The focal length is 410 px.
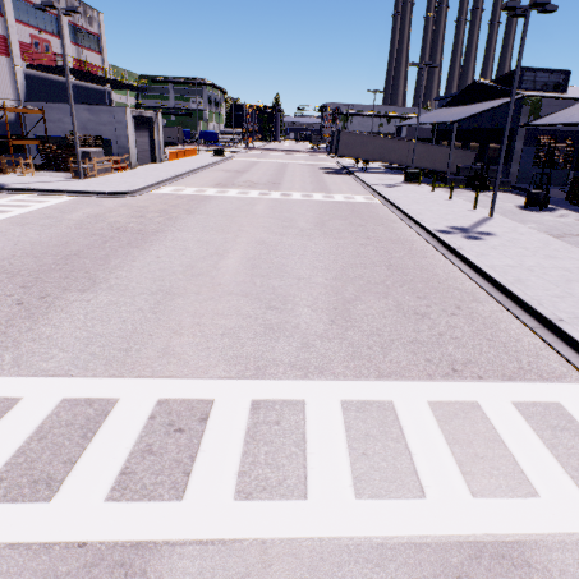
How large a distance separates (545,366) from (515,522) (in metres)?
4.01

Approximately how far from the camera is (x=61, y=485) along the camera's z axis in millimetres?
5075

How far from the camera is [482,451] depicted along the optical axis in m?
5.46

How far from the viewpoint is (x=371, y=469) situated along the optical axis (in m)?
5.21

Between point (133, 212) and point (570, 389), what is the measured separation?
18.6 meters

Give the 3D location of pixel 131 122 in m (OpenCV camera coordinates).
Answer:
(-13.01, -13.99, 34.66)

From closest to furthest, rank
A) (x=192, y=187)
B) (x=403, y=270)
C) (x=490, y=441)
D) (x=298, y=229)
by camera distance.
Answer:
(x=490, y=441) < (x=403, y=270) < (x=298, y=229) < (x=192, y=187)

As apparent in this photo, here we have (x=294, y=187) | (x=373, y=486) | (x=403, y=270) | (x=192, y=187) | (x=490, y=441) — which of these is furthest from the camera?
(x=294, y=187)

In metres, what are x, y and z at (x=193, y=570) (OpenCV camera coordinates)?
(-0.88, 2.65, 4.10)

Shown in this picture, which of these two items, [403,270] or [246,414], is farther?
[403,270]

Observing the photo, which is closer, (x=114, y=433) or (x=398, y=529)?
(x=398, y=529)

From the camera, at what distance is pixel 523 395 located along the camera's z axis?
6639 millimetres

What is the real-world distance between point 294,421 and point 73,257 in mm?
10101

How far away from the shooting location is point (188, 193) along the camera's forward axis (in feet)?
85.3

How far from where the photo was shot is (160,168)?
37.8 metres

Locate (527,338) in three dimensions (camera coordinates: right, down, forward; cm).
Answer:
(521, 105, 856)

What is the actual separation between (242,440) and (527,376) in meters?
5.19

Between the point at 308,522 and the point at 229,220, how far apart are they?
15.7m

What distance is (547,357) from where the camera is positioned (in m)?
7.81

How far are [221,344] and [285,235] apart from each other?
357 inches

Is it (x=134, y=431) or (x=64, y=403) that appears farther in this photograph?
(x=64, y=403)

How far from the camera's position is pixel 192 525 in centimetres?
454

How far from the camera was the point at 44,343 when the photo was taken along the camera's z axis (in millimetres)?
8153
